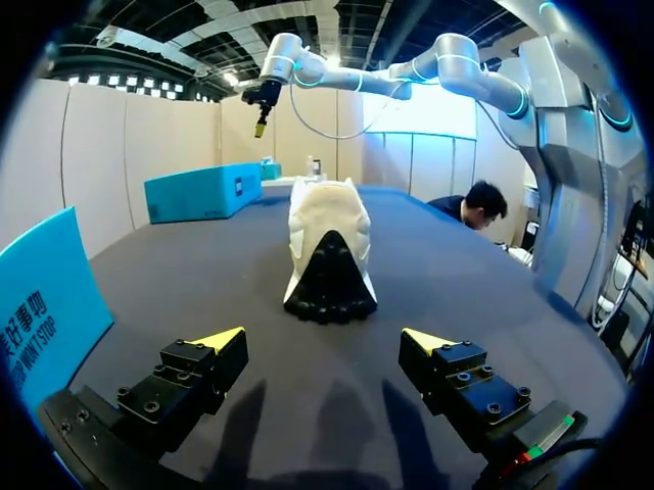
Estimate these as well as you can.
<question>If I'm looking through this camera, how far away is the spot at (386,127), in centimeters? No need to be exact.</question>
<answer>166 cm</answer>
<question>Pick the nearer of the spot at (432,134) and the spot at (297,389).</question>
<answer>the spot at (297,389)</answer>
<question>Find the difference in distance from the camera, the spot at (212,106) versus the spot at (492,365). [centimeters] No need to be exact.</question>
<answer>204 cm</answer>
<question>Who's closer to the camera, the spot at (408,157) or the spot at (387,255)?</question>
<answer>the spot at (387,255)</answer>
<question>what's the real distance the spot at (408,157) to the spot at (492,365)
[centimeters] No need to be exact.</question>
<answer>230 cm</answer>
